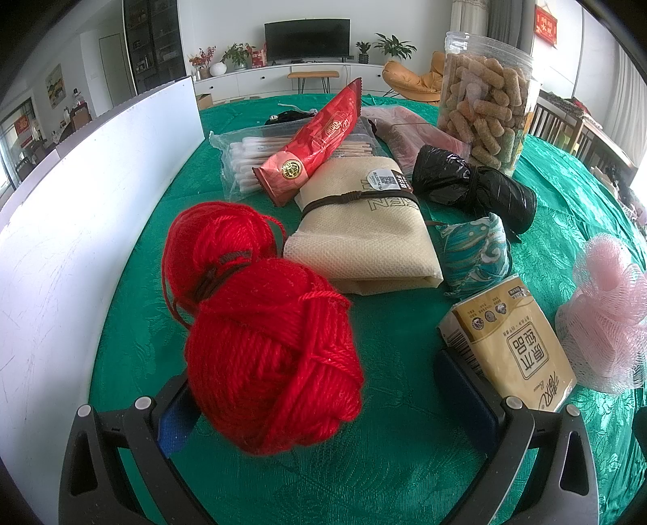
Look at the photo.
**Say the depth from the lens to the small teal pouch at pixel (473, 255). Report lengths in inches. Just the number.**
4

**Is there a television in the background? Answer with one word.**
Yes

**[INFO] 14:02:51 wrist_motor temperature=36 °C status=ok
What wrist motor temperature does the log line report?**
36 °C

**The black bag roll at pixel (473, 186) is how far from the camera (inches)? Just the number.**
6

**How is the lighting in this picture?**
Bright and even indoor light

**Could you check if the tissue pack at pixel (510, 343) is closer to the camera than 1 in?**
No.

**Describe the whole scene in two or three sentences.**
A gripper reaches over a table covered with a shiny green cloth, where household items such as yarn, a folded cloth bag, a small box and a bath puff are laid out. A white panel stands along the left side. Behind the table is a bright living room with a television, potted plants and a tan chair.

